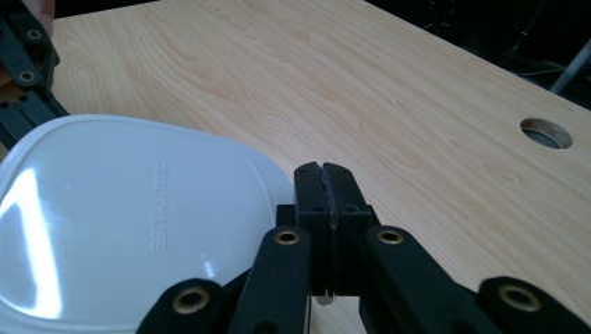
**Estimate depth: point (117, 253).**
0.089 m

**lid visible? (Y/N)**
Y

**Can you see whether point (534, 17) or point (443, 185) is farther from the camera?**
point (534, 17)

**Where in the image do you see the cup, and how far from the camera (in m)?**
not in the image

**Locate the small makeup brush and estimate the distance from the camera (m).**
not in the image

